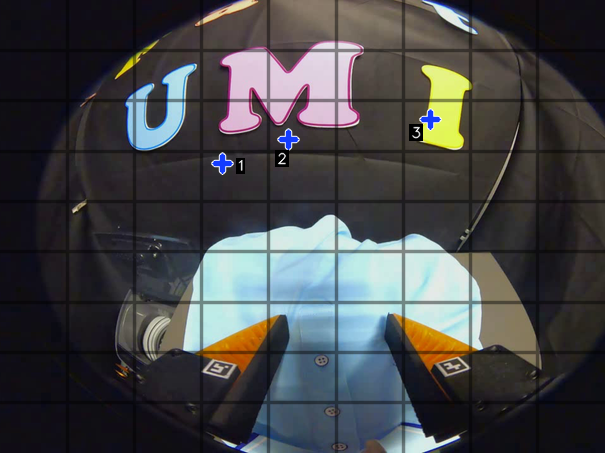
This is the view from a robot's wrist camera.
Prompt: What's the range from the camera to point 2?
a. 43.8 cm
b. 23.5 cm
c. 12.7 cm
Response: a

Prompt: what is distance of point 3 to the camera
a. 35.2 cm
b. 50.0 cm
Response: a

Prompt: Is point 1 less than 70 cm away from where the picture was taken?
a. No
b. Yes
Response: b

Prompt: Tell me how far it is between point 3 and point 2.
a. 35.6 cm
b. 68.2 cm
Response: a

